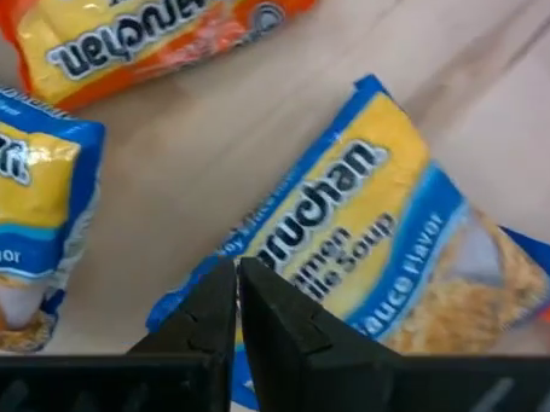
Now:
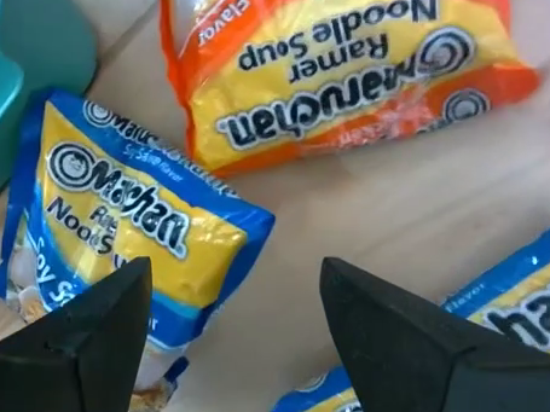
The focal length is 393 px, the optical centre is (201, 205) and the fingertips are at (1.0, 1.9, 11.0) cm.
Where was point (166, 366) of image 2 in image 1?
[38, 297]
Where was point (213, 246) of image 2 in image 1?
[53, 164]
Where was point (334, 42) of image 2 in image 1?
out of view
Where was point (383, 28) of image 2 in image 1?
out of view
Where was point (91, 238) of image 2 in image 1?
out of view
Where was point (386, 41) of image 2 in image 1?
out of view
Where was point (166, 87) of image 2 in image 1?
out of view
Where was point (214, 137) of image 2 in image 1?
[48, 70]
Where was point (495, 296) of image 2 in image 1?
[305, 173]
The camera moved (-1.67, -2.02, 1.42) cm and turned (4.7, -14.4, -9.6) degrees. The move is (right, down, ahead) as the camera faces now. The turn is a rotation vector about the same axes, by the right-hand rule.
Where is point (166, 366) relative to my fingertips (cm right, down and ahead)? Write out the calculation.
Match in image 1: (38, 297)
Lens distortion: small
Without the rotation = (38, 297) rotated by (-4.7, 14.4, 9.6) degrees = (128, 304)
Disparity in y = 304 - 366 = -62 px
Pixels from centre = 304 - 205 = 99 px
Depth = (focal length * move down - pixels from centre * move ahead) / disparity = (393 * (-2.02) - 99 * 1.42) / (-62) = (-793.86 - 140.58) / (-62) = -934.44 / (-62) = 15.1 cm
Right of the camera = (x - centre x) * depth / focal length = (166 - 201) * 15.1 / 393 = -1.3 cm
Down from the camera = (y - centre y) * depth / focal length = (366 - 205) * 15.1 / 393 = 6.2 cm
From the fingertips = (right, down, depth) - fingertips = (-1.3, 6.2, 15.1) - (1.0, 1.9, 11.0) = (-2.3, 4.3, 4.1) cm
Is that point where the fingertips would close? no
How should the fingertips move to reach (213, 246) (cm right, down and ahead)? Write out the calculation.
Match in image 1: (53, 164)
Lens distortion: small
Without the rotation = (53, 164) rotated by (-4.7, 14.4, 9.6) degrees = (164, 183)
Disparity in y = 183 - 246 = -63 px
Pixels from centre = 183 - 205 = -22 px
Depth = (focal length * move down - pixels from centre * move ahead) / disparity = (393 * (-2.02) - (-22) * 1.42) / (-63) = (-793.86 - (-31.24)) / (-63) = -762.62 / (-63) = 12.1 cm
Right of the camera = (x - centre x) * depth / focal length = (213 - 201) * 12.1 / 393 = 0.4 cm
Down from the camera = (y - centre y) * depth / focal length = (246 - 205) * 12.1 / 393 = 1.3 cm
From the fingertips = (right, down, depth) - fingertips = (0.4, 1.3, 12.1) - (1.0, 1.9, 11.0) = (-0.6, -0.6, 1.1) cm
Is that point where the fingertips would close? maybe
